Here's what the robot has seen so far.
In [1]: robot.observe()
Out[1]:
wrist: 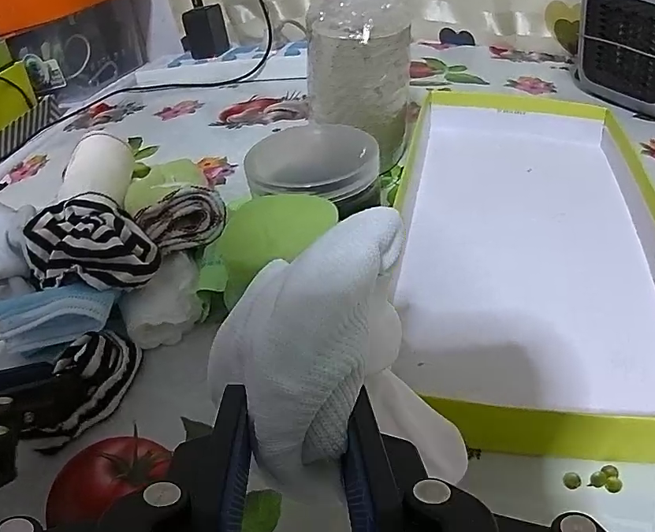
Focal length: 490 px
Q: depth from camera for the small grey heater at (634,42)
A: Approx. 35.8 cm
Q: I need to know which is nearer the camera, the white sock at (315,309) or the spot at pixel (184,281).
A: The white sock at (315,309)
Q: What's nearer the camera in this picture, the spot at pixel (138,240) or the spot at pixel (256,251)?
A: The spot at pixel (256,251)
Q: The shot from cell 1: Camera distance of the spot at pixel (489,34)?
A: Approx. 55.1 cm
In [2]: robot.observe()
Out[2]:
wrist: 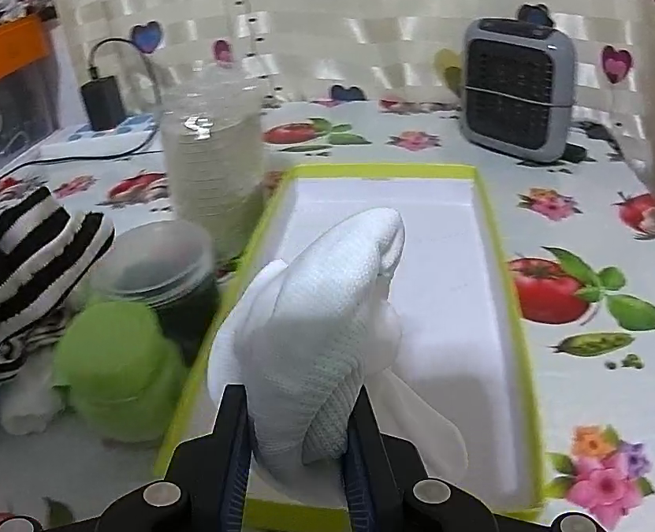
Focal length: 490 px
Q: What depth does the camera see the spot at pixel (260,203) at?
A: Approx. 35.1 cm
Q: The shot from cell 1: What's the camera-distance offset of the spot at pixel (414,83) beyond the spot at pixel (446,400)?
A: Approx. 32.5 cm
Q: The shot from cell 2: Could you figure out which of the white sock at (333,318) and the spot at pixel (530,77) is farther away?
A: The spot at pixel (530,77)
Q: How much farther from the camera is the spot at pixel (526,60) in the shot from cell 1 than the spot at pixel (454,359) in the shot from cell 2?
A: 27.6 cm
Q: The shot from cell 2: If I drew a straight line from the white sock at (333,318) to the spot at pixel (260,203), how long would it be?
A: Approx. 26.4 cm
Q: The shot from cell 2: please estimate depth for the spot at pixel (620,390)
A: Approx. 22.3 cm
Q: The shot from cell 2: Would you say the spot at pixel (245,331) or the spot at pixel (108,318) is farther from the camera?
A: The spot at pixel (108,318)
